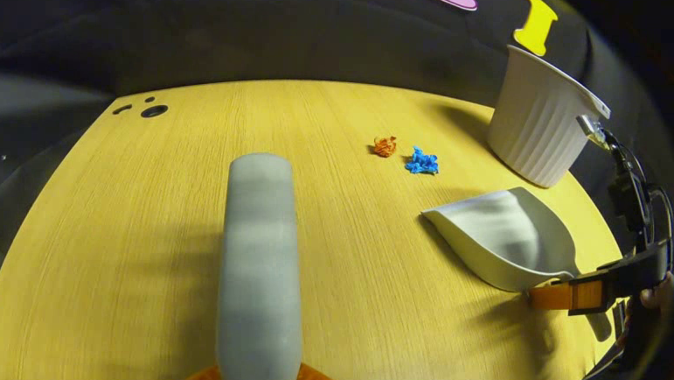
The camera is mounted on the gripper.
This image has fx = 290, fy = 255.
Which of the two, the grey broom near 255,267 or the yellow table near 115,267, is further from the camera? The yellow table.
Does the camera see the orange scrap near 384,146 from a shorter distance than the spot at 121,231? Nope.
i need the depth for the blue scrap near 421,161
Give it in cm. 39.2cm.
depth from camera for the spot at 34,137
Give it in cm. 32.5cm.
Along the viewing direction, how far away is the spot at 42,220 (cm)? 20.5cm.
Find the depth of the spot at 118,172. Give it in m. 0.292m.
